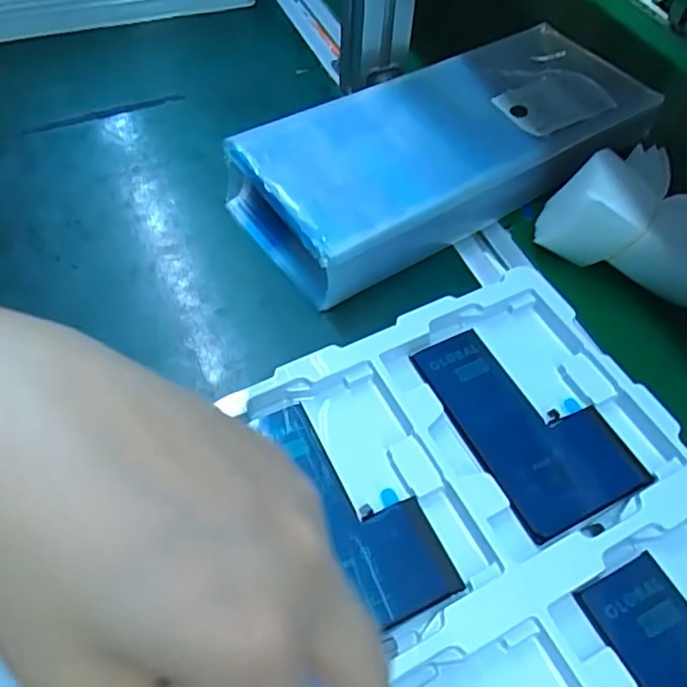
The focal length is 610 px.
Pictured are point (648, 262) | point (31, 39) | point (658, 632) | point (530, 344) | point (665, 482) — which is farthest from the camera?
point (31, 39)

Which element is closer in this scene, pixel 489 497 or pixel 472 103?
pixel 489 497

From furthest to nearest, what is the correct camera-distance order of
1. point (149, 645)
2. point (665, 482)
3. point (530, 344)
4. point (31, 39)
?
point (31, 39) > point (530, 344) > point (665, 482) > point (149, 645)

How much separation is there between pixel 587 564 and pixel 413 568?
7.1 centimetres

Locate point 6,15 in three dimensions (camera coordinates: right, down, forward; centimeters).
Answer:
(-28.9, -28.1, 51.9)

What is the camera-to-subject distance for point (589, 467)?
280mm

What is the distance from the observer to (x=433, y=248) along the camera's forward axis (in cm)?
39.8

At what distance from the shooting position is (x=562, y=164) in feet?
1.404

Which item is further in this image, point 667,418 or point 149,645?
point 667,418

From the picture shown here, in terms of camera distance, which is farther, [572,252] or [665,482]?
[572,252]

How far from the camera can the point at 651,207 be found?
0.352 m

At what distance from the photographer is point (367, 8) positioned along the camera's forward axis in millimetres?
434

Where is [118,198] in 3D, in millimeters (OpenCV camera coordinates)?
(-159, -102, 427)

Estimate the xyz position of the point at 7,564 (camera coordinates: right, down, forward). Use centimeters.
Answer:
(-6.8, 4.5, 12.3)

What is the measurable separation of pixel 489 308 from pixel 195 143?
0.871 ft

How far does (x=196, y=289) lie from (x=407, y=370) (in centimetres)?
15.5

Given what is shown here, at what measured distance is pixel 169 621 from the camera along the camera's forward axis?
124mm

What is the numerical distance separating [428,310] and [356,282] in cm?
6.5

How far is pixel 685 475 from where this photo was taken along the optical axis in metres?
0.273

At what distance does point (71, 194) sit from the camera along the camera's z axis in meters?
0.431

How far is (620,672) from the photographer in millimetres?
232

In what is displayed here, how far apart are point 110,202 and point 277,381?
220 mm
